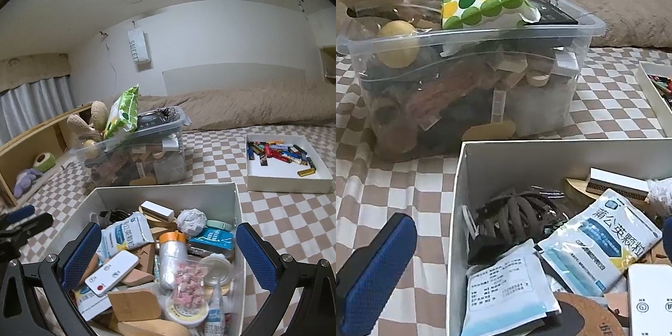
Q1. Give the depth of the white remote at <655, 311> relative to the camera.
A1. Roughly 16.8 cm from the viewpoint.

Q2. Find the real distance, not the image one, between the yellow ball at <398, 53> and the white remote at <655, 311>.
A2. Around 36.5 cm, point to point.

Q3. camera to the yellow ball at <398, 53> distance pls
A3. I'd say 32.3 cm.

